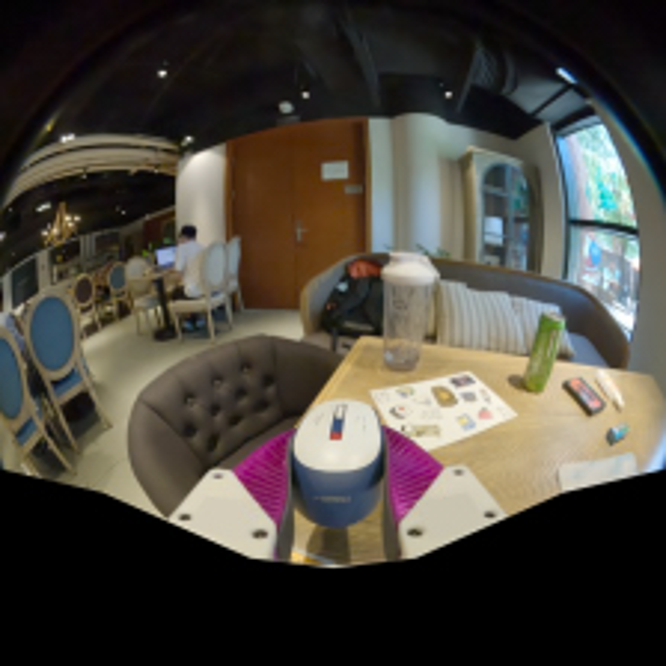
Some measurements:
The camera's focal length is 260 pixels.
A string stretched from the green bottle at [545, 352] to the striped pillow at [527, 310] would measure 990mm.
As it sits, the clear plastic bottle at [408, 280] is 206mm tall.
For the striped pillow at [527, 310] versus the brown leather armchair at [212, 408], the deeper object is the striped pillow.
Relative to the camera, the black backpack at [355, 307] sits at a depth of 1257mm.
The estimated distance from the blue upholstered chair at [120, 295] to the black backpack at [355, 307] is 4306mm.
